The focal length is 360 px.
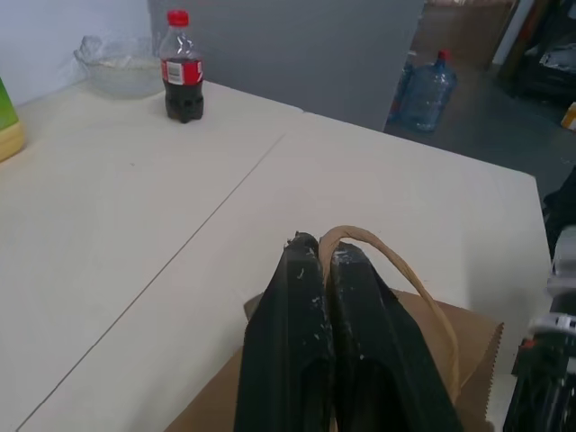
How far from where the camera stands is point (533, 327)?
0.244 metres

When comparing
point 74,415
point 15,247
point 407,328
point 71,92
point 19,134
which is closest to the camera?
point 407,328

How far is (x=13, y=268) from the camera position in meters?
0.336

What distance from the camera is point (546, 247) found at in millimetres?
433

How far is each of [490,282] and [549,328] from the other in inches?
6.12

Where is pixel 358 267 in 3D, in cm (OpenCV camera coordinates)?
(1.5, 1.1, 7.6)

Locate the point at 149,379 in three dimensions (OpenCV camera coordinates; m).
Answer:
(-0.107, 0.126, 0.275)

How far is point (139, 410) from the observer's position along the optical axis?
25.8 cm

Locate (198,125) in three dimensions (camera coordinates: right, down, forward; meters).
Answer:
(-0.143, -0.148, 0.572)

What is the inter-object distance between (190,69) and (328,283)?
0.511 metres

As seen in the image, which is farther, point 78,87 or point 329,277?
point 78,87

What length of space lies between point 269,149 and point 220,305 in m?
0.279

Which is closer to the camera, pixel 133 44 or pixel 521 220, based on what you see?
pixel 521 220

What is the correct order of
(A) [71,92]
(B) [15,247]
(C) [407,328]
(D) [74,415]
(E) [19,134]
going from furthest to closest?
(A) [71,92] > (E) [19,134] > (B) [15,247] > (D) [74,415] > (C) [407,328]

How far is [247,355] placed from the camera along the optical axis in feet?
0.204

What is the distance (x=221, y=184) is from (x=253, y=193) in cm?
4.4

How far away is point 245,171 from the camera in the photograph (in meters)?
0.491

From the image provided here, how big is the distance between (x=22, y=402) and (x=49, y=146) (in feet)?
1.177

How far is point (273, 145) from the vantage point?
54.7 cm

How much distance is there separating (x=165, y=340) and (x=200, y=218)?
6.07 inches

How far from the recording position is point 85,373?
27.3 cm

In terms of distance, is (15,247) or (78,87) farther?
(78,87)

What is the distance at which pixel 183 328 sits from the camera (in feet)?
1.015
